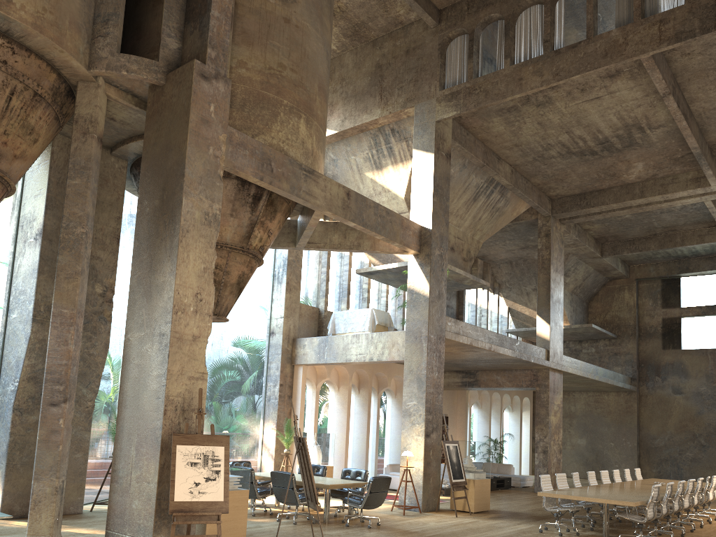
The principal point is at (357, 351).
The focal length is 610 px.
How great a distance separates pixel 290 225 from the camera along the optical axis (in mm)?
13985

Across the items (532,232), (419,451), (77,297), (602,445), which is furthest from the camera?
(602,445)

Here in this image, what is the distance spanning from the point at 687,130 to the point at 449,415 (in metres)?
12.4

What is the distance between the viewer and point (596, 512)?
13.4 meters

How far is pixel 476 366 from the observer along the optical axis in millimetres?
19693

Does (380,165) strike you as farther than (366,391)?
No

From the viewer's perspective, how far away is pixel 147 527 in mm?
7511

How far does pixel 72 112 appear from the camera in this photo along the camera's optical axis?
9.33 m

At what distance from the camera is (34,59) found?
802 cm

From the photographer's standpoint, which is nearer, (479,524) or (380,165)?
(479,524)

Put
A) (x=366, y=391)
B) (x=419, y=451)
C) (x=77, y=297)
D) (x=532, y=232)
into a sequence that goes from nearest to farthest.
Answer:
(x=77, y=297)
(x=419, y=451)
(x=366, y=391)
(x=532, y=232)

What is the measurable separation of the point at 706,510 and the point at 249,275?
12273 mm

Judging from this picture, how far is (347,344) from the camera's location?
1545 centimetres

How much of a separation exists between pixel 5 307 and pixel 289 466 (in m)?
26.2

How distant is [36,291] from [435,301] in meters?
7.95

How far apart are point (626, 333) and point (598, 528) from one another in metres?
16.9

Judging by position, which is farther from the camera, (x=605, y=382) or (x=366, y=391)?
(x=605, y=382)

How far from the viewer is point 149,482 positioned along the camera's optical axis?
7.61 meters

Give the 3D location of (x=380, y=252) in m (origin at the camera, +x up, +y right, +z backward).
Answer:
(2.26, 0.52, -13.93)

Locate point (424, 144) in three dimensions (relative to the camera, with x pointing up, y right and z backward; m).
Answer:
(4.80, 1.53, -14.24)

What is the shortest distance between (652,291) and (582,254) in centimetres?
497

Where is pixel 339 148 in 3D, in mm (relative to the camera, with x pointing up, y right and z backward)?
(5507, -503, -16669)

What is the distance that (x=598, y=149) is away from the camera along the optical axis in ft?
53.5
